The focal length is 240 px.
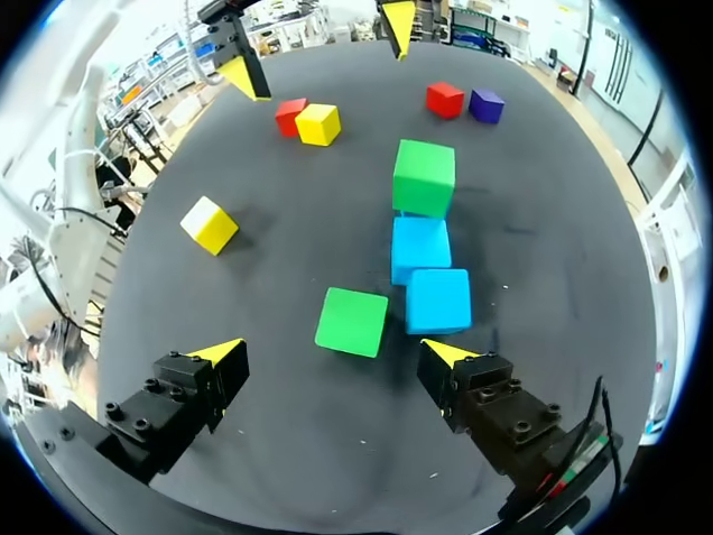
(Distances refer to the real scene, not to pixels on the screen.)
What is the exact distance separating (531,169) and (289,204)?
235 millimetres

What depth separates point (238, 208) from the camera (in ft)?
0.600

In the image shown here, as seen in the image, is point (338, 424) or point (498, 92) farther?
point (498, 92)

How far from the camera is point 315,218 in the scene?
0.558 ft

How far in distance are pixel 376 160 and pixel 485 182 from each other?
0.097 m

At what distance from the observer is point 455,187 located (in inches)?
6.73

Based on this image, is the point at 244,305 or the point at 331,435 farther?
the point at 244,305

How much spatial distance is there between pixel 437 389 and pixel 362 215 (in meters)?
0.124

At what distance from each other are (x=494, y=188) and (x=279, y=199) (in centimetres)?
18.1

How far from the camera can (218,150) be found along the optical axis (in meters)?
0.226

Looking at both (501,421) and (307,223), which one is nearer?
(501,421)

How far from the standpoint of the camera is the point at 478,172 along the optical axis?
0.176 meters

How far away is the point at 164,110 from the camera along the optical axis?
2.150 metres

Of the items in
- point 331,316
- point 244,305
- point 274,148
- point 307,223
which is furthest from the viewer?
point 274,148

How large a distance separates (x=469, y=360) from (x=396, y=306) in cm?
7.0

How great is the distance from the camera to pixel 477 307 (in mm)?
135

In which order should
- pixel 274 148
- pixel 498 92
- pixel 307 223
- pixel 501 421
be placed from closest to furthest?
1. pixel 501 421
2. pixel 307 223
3. pixel 274 148
4. pixel 498 92

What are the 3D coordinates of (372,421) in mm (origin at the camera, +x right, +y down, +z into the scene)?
(11, 89, 116)

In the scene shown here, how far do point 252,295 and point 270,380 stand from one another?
59 mm

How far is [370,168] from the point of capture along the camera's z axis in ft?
0.607

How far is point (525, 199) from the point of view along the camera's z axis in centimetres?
16.2

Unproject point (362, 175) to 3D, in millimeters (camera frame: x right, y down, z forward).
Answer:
(6, -75, 183)

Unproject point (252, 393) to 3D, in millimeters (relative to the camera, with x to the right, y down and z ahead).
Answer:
(-64, 81, 125)
